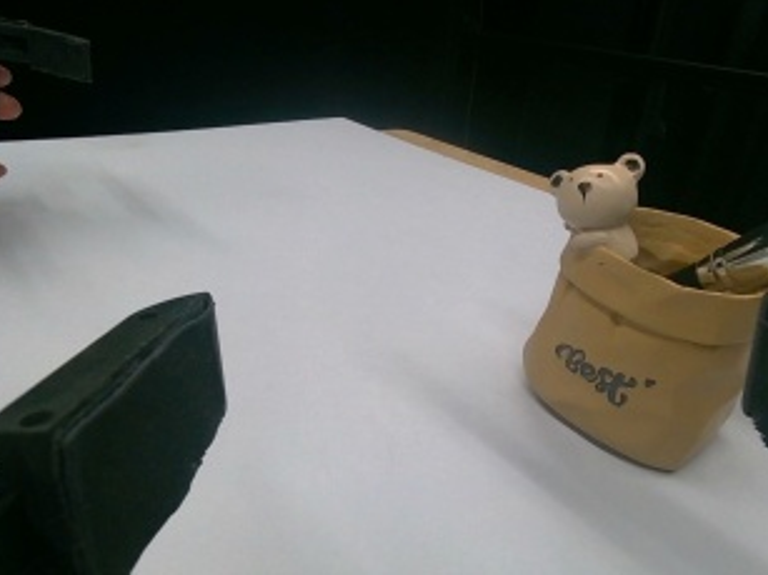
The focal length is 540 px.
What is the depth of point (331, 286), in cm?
31.0
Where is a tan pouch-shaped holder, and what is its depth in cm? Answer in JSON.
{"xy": [636, 346], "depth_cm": 18.4}
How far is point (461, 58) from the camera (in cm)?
151.1
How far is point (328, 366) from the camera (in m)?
0.243
